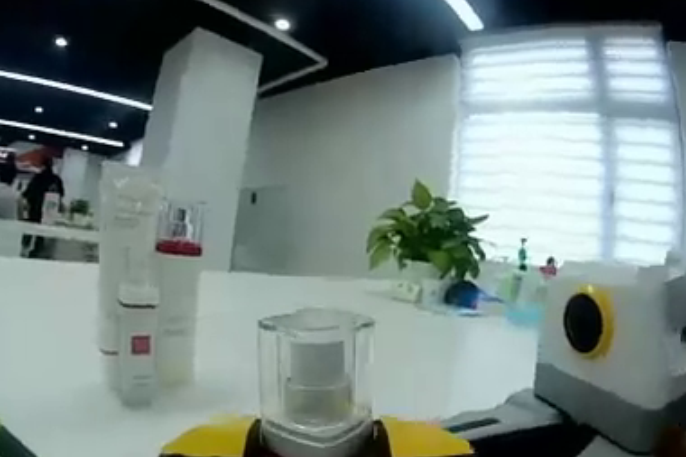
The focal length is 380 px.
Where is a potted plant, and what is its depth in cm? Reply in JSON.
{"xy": [426, 232], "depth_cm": 112.3}
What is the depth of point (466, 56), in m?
2.431
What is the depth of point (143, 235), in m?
0.282
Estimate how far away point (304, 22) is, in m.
2.698
